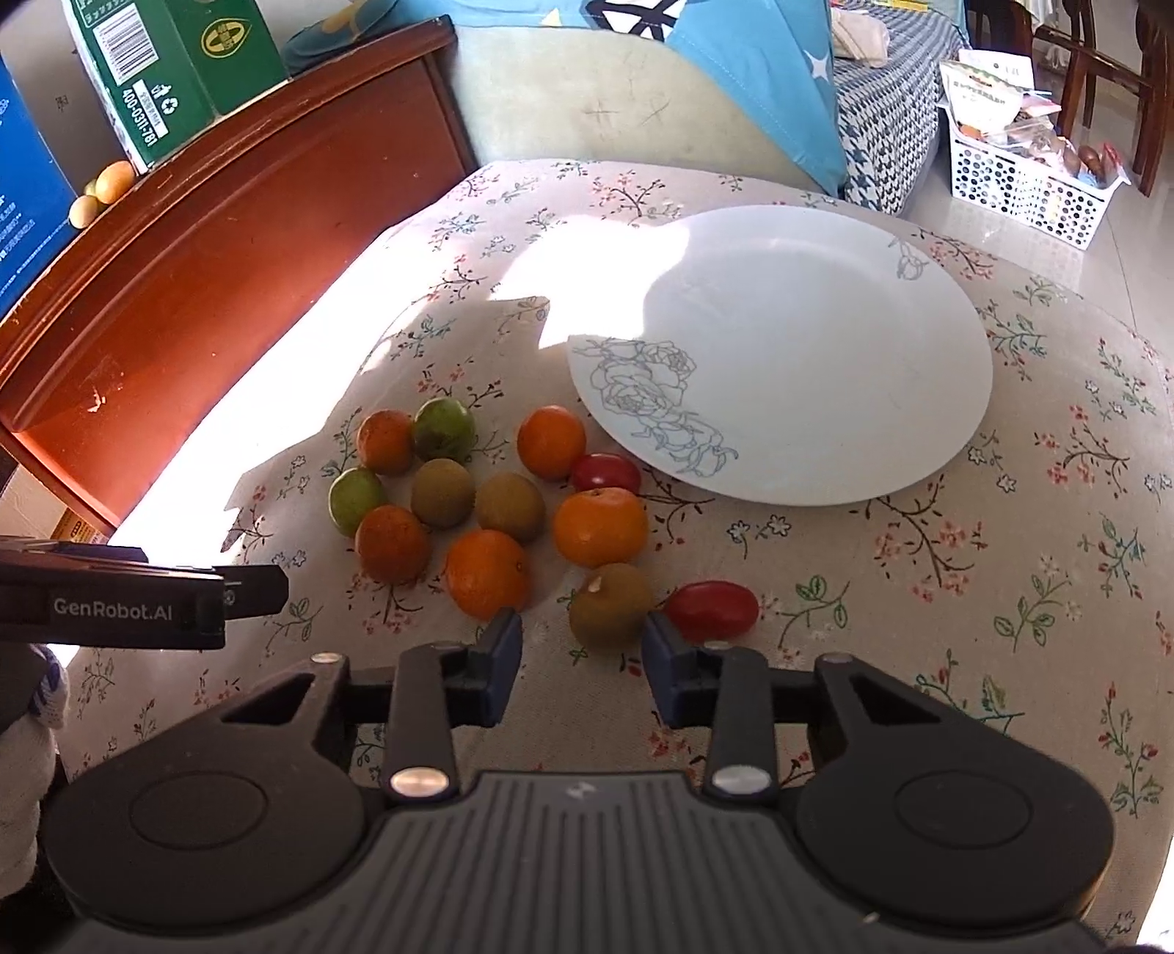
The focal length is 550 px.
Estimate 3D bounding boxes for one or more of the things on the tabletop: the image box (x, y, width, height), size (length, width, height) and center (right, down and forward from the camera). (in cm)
small orange fruit: [444, 529, 87, 93], [2.9, 2.8, 2.6], [-3.3, 3.8, 19.2] cm
small orange fruit: [553, 487, 95, 82], [3.2, 2.5, 2.4], [0.6, 2.1, 19.4] cm
small orange fruit: [354, 504, 77, 82], [2.9, 2.6, 2.5], [-7.7, 3.0, 21.0] cm
small orange fruit: [517, 405, 69, 76], [2.6, 2.5, 2.2], [-1.4, -1.1, 22.3] cm
brown round fruit: [410, 458, 65, 71], [2.6, 2.5, 1.9], [-5.8, 0.9, 22.3] cm
white plate: [567, 206, 426, 300], [19.6, 19.4, 1.6], [9.5, -7.0, 23.9] cm
green round fruit: [412, 396, 64, 66], [2.7, 2.4, 2.3], [-6.2, -1.8, 24.1] cm

